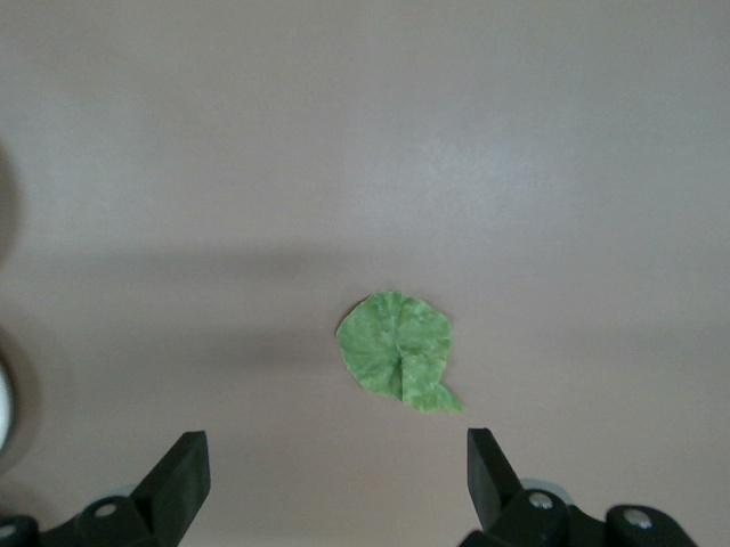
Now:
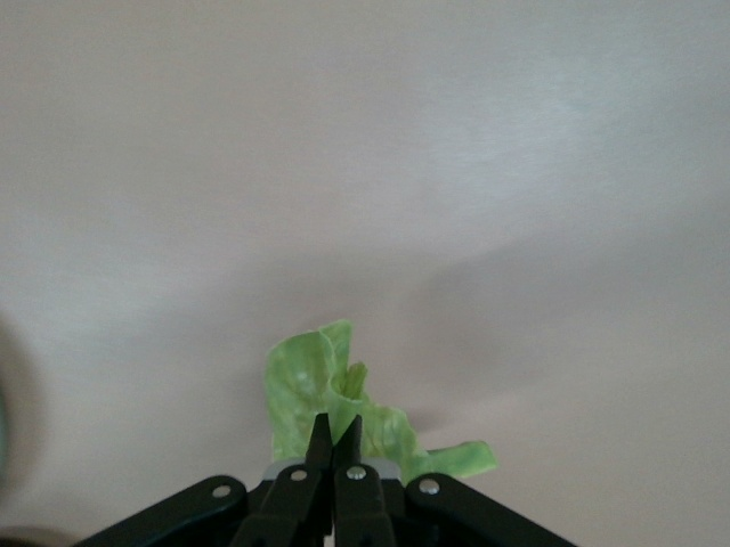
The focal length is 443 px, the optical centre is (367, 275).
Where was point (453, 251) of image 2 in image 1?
[351, 235]
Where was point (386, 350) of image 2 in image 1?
[297, 277]
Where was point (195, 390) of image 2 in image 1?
[181, 265]
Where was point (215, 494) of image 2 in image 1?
on the gripper
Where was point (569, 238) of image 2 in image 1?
[414, 249]
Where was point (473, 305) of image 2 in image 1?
[353, 268]
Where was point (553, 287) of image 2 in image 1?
[398, 272]
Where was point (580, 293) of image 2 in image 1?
[411, 280]
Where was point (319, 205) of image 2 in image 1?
[287, 185]
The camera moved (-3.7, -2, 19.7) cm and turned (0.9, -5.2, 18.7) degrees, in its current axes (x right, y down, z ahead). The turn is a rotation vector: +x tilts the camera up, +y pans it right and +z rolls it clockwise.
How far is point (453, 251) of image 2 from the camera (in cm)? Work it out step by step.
Match in image 1: (351, 235)
Lens distortion: small
Without the rotation = (351, 235) rotated by (-0.9, 5.2, -18.7) degrees = (380, 243)
Disparity in x = 380 - 453 = -73 px
Pixels from centre = 380 - 367 = 13 px
Depth = (focal length * move right - pixels from centre * move ahead) / disparity = (443 * (-3.7) - 13 * 19.7) / (-73) = (-1639.1 - 256.1) / (-73) = -1895.2 / (-73) = 26.0 cm
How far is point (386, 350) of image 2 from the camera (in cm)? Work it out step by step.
Match in image 1: (297, 277)
Lens distortion: small
Without the rotation = (297, 277) rotated by (-0.9, 5.2, -18.7) degrees = (342, 299)
Disparity in y = 299 - 350 = -51 px
Pixels from centre = 299 - 275 = 24 px
Depth = (focal length * move down - pixels from centre * move ahead) / disparity = (443 * (-2) - 24 * 19.7) / (-51) = (-886 - 472.8) / (-51) = -1358.8 / (-51) = 26.6 cm
